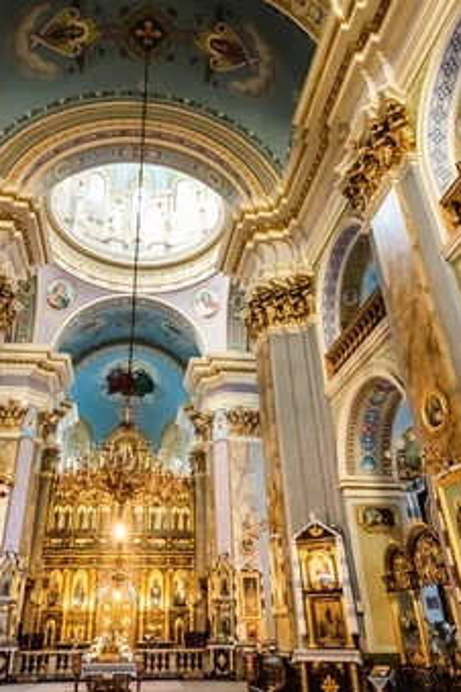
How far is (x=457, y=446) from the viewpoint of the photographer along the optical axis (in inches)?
225

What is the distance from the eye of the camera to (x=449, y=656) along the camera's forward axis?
290 inches

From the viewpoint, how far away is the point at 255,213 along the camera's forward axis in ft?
38.2

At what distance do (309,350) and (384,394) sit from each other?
1.86 meters

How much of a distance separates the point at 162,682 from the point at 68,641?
5.89 m

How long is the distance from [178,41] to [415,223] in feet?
23.1

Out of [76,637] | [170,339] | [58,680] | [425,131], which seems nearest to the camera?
[425,131]

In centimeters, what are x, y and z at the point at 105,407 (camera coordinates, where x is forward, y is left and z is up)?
(2805, 632, -298)

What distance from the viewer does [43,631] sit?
1994cm

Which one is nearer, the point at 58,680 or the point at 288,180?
the point at 288,180

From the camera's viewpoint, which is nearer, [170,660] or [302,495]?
[302,495]

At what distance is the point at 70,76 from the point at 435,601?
11.6 m

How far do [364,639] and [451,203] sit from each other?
246 inches

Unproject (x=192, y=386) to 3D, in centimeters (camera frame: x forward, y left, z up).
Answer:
(2075, 143, -144)

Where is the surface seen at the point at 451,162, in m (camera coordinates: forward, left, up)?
(6.69, -2.57, 2.16)

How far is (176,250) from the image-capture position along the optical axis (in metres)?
22.0

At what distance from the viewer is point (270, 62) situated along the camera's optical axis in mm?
10867

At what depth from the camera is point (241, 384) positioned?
19.2 m

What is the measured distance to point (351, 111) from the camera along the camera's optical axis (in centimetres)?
847

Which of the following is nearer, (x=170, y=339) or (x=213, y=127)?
(x=213, y=127)

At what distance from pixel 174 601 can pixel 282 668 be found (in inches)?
539

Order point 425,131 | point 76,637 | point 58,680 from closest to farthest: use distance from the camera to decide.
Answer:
point 425,131 < point 58,680 < point 76,637

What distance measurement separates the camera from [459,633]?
5762 mm
